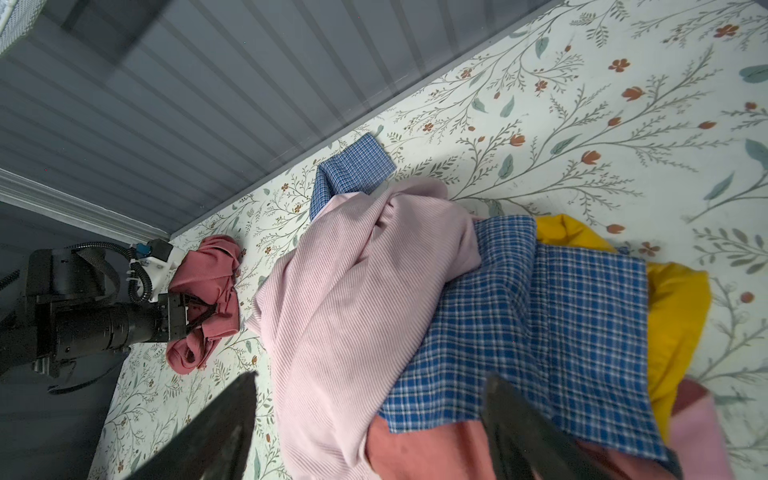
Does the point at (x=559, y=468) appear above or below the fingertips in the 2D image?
The point at (x=559, y=468) appears below the fingertips in the 2D image.
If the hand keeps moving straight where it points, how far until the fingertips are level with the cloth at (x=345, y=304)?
Projected onto the approach axis, the distance from the fingertips to the cloth at (x=345, y=304) comes to 7.6 cm.
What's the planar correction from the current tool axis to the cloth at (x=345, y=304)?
The alignment correction needed for the cloth at (x=345, y=304) in the gripper's own frame is 1.4 cm to the left and 3.0 cm down.
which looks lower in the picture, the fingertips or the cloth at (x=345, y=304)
In the picture, the fingertips appear lower than the cloth at (x=345, y=304).
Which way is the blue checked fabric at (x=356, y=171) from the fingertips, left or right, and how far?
The side-to-side move that centers the gripper on the blue checked fabric at (x=356, y=171) is 1.8 cm to the left.
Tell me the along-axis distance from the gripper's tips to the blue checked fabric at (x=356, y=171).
Looking down the gripper's axis, the fingertips are behind the blue checked fabric at (x=356, y=171) by 36.7 cm.
